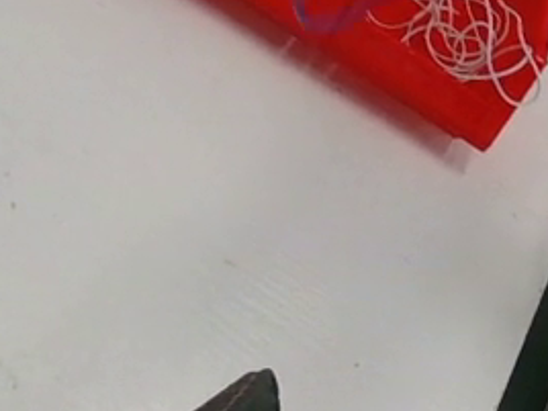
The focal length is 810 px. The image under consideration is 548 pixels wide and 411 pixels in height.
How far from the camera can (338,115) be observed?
1.651ft

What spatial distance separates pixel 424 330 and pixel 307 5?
20.0cm

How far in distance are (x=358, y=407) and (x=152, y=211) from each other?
142 mm

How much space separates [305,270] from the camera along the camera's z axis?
0.432 metres

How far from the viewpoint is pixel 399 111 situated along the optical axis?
526 mm

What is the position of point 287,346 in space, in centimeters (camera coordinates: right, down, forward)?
(0.7, 7.1, 40.4)

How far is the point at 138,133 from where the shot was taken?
1.438 feet

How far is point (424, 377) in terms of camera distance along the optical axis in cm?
42.5

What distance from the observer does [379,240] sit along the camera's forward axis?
463 mm

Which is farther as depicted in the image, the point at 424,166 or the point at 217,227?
the point at 424,166

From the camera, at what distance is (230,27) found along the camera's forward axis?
50.5 centimetres

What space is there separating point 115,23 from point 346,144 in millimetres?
143

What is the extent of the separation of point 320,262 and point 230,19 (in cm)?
16.5

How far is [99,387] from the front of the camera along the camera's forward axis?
360 mm

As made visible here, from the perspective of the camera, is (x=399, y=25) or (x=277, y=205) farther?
(x=399, y=25)

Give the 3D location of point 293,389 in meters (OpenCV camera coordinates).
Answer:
(0.009, 0.090, 0.393)

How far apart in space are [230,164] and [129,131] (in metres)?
0.053

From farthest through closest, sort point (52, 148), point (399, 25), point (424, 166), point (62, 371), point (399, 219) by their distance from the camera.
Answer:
point (399, 25)
point (424, 166)
point (399, 219)
point (52, 148)
point (62, 371)

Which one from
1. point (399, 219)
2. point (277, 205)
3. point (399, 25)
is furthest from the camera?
point (399, 25)

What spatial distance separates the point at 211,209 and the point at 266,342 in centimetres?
7.7

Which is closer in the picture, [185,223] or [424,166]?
[185,223]

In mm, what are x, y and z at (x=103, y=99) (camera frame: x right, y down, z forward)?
(-85, -53, 442)

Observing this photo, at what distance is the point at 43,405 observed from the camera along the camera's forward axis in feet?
1.140
